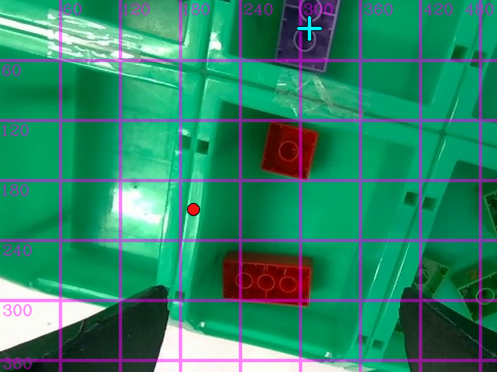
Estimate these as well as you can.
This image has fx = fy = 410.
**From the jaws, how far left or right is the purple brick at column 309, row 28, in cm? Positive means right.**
+1.1

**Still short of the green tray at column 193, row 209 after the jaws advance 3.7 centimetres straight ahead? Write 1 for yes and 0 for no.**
1

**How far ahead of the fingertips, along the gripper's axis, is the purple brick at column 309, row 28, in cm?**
16.6

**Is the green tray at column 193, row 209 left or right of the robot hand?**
left

